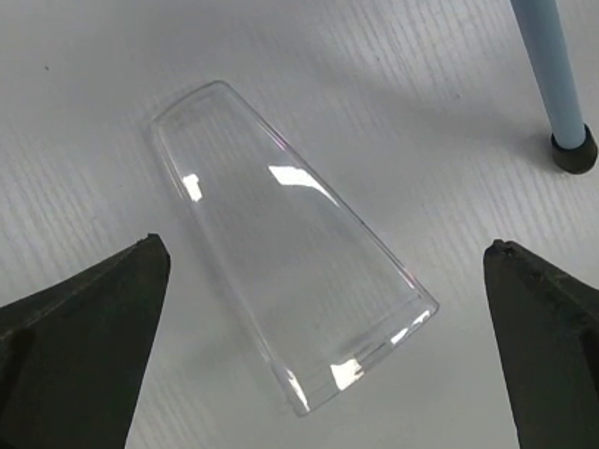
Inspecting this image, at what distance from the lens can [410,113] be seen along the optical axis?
259 millimetres

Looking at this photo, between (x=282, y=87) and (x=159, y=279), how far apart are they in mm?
125

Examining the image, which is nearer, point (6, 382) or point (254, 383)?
point (6, 382)

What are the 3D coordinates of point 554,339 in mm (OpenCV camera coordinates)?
(46, 21, 100)

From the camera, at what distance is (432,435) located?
0.271 metres

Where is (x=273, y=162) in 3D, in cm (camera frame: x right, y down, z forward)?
(-1.1, -2.7, 25.2)

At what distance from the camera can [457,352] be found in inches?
10.63

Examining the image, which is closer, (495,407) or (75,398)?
(75,398)

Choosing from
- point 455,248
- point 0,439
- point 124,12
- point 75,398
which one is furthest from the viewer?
point 455,248

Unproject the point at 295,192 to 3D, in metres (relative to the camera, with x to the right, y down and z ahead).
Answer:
(-0.001, -0.014, 0.254)

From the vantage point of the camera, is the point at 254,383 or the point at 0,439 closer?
the point at 0,439

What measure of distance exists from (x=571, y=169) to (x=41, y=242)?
238 mm

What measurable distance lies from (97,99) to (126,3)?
0.136 ft

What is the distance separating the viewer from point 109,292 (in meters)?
0.121

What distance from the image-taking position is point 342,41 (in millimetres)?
252

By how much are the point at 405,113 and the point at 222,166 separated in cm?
8.6

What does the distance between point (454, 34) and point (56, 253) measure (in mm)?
199

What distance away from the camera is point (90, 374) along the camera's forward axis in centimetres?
11.3

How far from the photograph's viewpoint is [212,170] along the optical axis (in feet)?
0.816

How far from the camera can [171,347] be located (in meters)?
0.251

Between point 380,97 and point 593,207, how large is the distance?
12.2 centimetres

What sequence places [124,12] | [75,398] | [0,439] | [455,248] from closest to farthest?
[0,439]
[75,398]
[124,12]
[455,248]

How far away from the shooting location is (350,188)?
258mm
